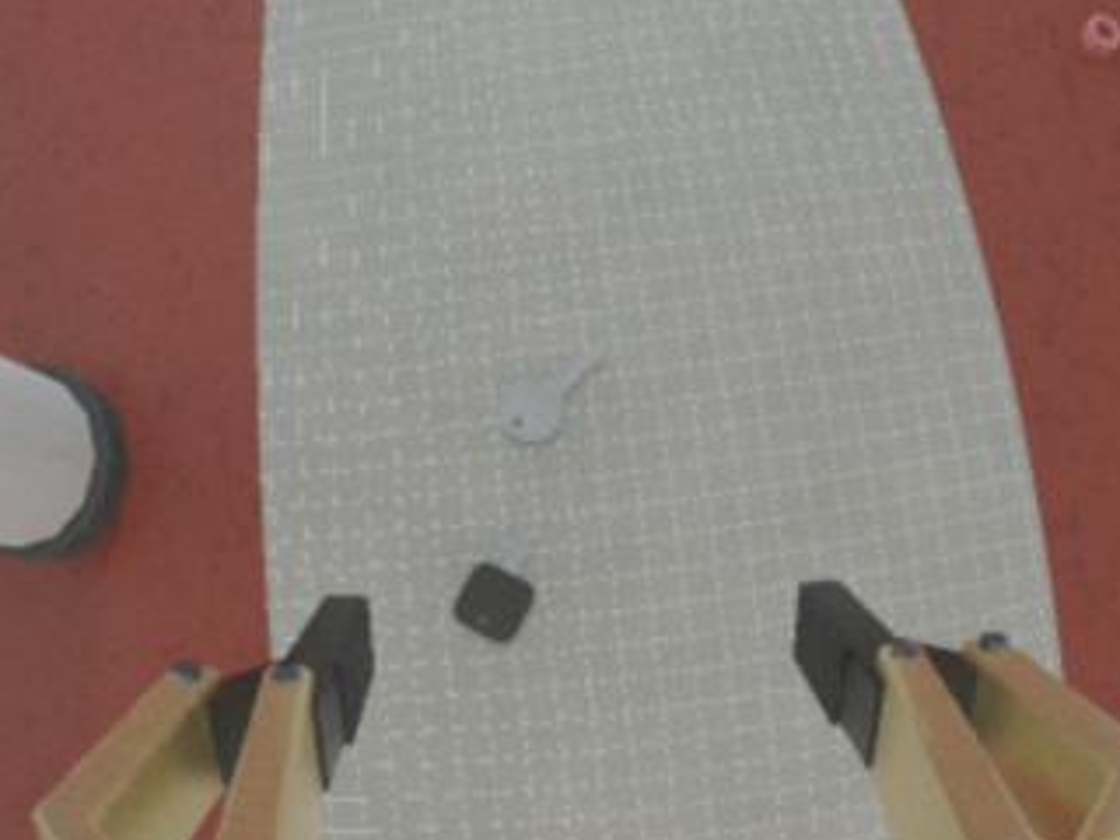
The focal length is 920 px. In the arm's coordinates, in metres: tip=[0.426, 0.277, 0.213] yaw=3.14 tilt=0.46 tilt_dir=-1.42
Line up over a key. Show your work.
Key: at (498, 593)
Going straight down, the gripper lands at: (594, 615)
Error right in the picture ≈ -0.036 m
Error up in the picture ≈ 0.009 m
Picture right, in the arm's axes = (cos(yaw), sin(yaw)) = (cos(3.14), sin(3.14)) = (-1.000, 0.002)
Picture up, in the arm's axes = (-sin(yaw), cos(yaw)) = (-0.002, -1.000)
Move = error right × picture right + error up × picture up = -0.036 × (-1.000, 0.002) + 0.009 × (-0.002, -1.000) = (0.036, -0.009) m
Target = tip + move = (0.426, 0.277) + (0.036, -0.009) = (0.462, 0.268) m
Distance to move = √(0.036² + (-0.009)²) = 0.037 m
Lined up already (within 0.02 m)? 0.037 ≥ 0.02, so no
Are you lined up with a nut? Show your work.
Nut: at (1100, 29)
Going straight down, the gripper lands at: (594, 615)
Error right in the picture ≈ 0.285 m
Error up in the picture ≈ 0.267 m
Picture right, in the arm's axes = (cos(yaw), sin(yaw)) = (cos(3.14), sin(3.14)) = (-1.000, 0.002)
Picture up, in the arm's axes = (-sin(yaw), cos(yaw)) = (-0.002, -1.000)
Move = error right × picture right + error up × picture up = 0.285 × (-1.000, 0.002) + 0.267 × (-0.002, -1.000) = (-0.286, -0.266) m
Target = tip + move = (0.426, 0.277) + (-0.286, -0.266) = (0.140, 0.011) m
Distance to move = √((-0.286)² + (-0.266)²) = 0.391 m
Lined up (within 0.02 m)? 0.391 ≥ 0.02, so no
